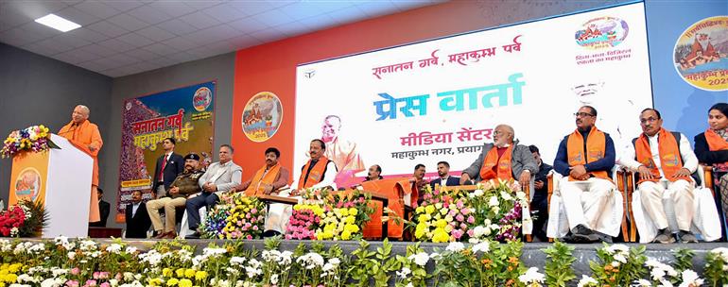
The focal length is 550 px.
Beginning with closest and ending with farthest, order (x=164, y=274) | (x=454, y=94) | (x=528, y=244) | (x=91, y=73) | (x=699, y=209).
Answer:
(x=528, y=244) → (x=164, y=274) → (x=699, y=209) → (x=454, y=94) → (x=91, y=73)

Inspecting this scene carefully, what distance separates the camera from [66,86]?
9.34 meters

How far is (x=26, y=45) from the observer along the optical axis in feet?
28.4

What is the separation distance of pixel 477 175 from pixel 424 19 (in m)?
2.85

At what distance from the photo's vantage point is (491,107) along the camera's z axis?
20.0 feet

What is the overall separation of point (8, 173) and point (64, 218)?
4212 millimetres

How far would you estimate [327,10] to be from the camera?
7.24 metres

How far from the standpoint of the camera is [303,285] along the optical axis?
270 centimetres

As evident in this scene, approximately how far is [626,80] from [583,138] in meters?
1.47

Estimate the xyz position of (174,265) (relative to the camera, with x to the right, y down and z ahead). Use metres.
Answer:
(-1.08, 0.70, 3.13)

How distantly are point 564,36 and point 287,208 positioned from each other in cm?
337

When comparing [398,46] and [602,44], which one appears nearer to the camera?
[602,44]

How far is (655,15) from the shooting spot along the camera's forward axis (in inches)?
220

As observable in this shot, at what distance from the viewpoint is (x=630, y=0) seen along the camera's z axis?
5.52 meters

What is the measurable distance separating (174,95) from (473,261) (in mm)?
7917

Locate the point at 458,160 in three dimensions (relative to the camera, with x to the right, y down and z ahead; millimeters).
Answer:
(1059, 197, 6180)

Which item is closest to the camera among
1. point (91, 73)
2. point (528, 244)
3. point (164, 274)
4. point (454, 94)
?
point (528, 244)

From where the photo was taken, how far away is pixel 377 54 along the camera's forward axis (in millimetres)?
6988

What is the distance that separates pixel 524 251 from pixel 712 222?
2.06 m

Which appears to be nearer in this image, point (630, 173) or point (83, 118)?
point (630, 173)

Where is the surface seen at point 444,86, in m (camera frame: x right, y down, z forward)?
(0.95, -0.67, 6.43)

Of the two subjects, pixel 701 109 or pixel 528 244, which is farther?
pixel 701 109

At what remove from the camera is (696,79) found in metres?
5.35
